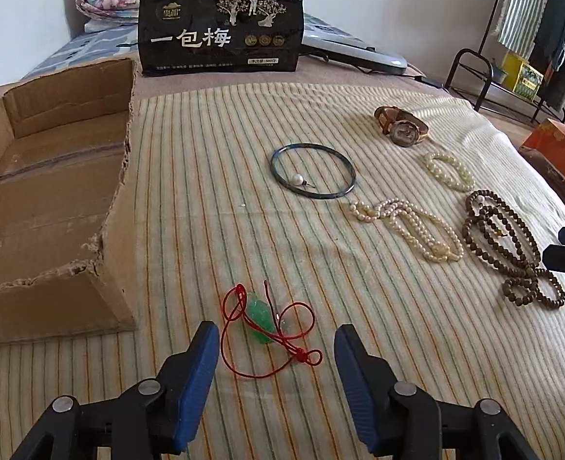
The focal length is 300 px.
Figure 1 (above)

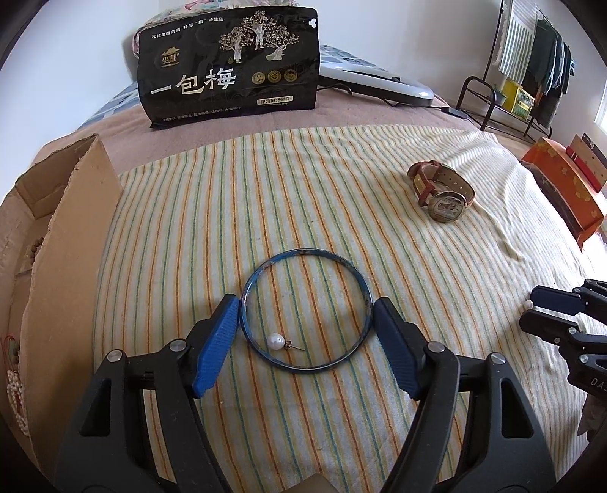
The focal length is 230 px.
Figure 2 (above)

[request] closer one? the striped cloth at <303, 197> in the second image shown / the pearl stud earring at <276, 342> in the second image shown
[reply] pearl stud earring
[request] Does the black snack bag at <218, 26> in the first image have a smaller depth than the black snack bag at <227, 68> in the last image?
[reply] no
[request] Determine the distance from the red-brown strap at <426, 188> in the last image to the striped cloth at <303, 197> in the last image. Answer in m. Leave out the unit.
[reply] 0.095
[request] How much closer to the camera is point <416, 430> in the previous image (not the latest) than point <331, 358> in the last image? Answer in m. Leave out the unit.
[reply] 0.049
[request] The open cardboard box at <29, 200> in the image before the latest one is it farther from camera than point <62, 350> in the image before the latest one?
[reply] yes
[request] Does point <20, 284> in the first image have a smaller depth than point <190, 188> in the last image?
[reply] yes
